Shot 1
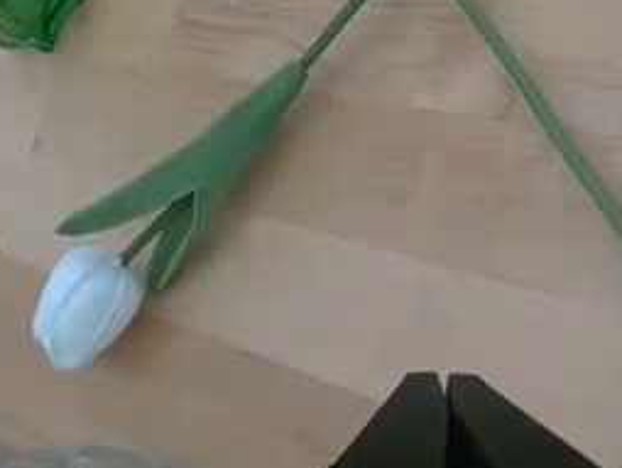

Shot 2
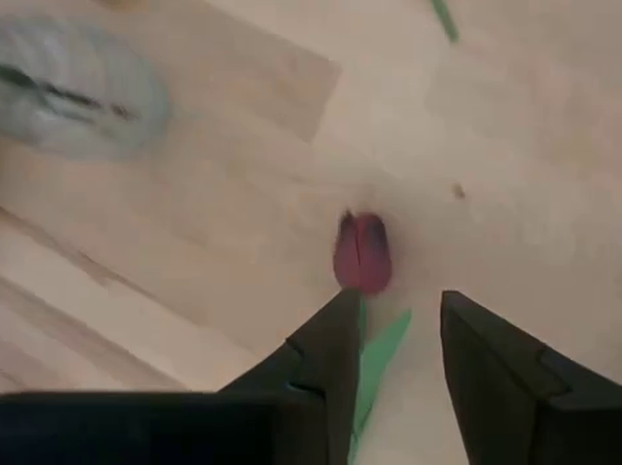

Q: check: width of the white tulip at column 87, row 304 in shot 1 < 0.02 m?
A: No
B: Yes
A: A
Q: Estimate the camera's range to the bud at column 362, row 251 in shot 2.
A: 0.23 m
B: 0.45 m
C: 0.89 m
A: A
